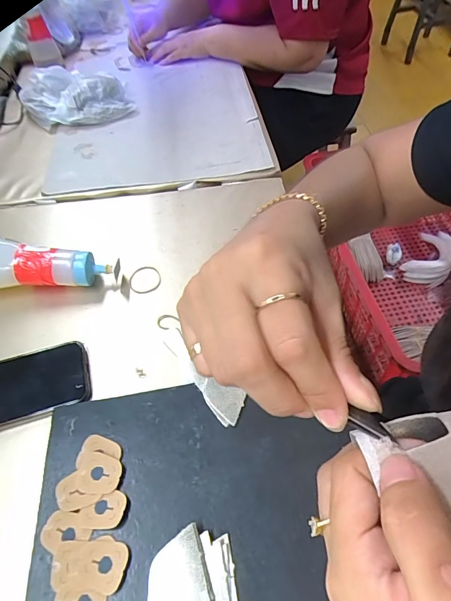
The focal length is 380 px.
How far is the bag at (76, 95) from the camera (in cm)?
74.6
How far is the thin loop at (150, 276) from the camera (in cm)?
52.0
